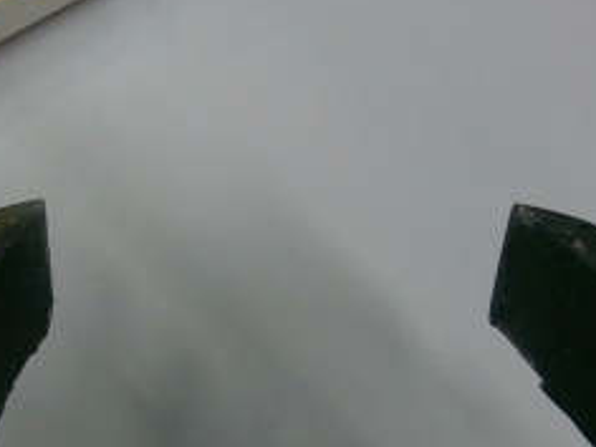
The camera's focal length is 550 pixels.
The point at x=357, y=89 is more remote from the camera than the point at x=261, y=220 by 44 mm.
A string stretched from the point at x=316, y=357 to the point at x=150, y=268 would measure 60 mm.
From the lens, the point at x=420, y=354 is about 194 mm away.
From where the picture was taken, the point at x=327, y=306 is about 189 mm away.
